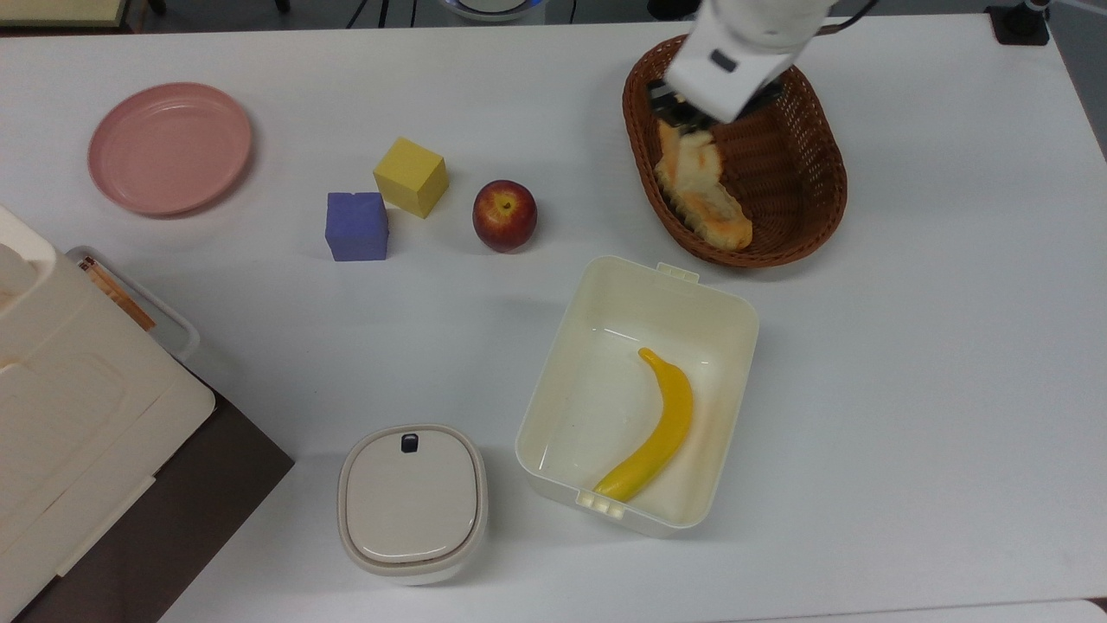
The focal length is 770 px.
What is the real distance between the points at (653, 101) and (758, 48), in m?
0.145
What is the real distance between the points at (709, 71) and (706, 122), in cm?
18.9
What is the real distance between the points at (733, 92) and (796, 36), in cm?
5.7
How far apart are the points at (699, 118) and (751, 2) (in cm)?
19.6
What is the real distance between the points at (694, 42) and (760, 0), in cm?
6.5
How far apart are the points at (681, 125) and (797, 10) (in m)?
0.244
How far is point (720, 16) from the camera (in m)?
0.568
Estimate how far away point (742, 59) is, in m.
0.573
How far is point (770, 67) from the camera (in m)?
0.574
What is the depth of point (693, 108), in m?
0.718
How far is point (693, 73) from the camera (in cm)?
57.7
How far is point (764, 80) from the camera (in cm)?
58.1
